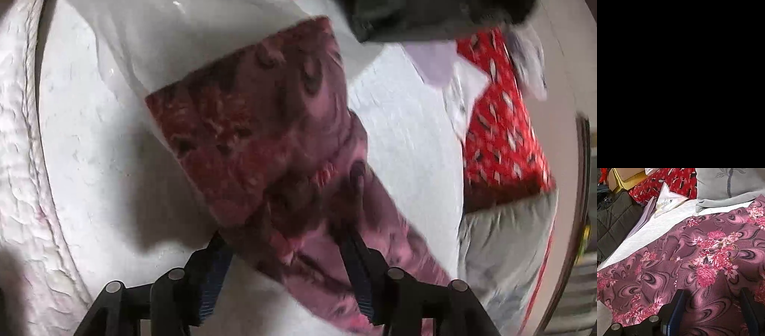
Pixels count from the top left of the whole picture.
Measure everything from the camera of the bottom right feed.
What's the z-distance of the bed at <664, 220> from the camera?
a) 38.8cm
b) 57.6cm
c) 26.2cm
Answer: a) 38.8cm
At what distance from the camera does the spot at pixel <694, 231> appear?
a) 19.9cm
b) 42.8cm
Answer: a) 19.9cm
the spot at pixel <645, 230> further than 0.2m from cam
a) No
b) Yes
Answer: b) Yes
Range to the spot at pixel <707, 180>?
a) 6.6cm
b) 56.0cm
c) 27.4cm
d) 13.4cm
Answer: c) 27.4cm
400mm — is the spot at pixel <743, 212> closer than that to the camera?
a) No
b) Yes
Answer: b) Yes
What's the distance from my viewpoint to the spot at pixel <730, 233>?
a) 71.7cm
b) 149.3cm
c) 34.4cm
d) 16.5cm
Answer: d) 16.5cm
